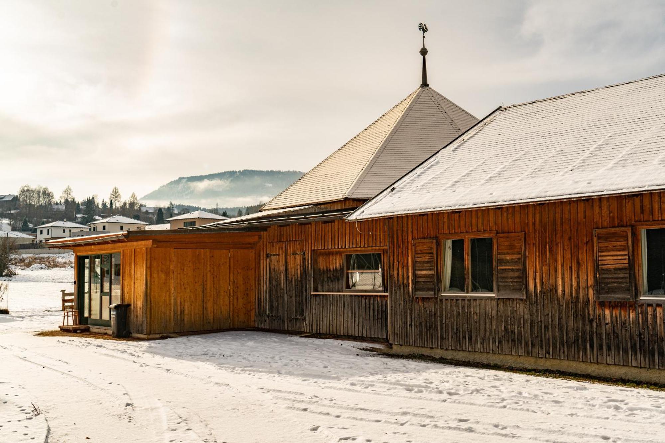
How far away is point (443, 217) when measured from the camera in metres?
12.4

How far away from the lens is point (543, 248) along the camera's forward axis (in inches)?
426

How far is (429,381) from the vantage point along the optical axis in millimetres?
9781

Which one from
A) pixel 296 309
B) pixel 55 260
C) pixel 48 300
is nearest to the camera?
pixel 296 309

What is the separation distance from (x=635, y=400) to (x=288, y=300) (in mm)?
10555

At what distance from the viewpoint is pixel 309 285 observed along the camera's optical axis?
1667 centimetres

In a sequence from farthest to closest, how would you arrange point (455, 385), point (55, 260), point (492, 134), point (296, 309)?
point (55, 260) → point (296, 309) → point (492, 134) → point (455, 385)

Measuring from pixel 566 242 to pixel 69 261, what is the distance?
72734mm

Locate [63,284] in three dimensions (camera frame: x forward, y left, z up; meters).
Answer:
(49.19, 21.89, -5.11)

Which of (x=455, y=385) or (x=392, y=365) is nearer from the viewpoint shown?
(x=455, y=385)

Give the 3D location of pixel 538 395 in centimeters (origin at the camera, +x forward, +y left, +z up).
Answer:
(863, -293, -249)

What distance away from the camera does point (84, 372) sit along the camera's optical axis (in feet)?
35.4

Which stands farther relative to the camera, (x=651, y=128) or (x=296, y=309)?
(x=296, y=309)

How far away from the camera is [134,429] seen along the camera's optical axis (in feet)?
22.5

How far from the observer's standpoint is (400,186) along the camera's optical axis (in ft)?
44.7

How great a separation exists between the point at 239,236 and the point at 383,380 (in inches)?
359

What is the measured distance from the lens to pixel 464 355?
39.6 ft

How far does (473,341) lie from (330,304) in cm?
512

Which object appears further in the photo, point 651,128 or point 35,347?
point 35,347

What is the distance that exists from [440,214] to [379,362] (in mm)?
3236

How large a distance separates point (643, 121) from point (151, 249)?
12009 millimetres

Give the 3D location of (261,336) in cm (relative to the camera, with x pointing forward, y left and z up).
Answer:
(1633, 191, -311)

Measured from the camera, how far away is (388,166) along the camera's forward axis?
1750cm
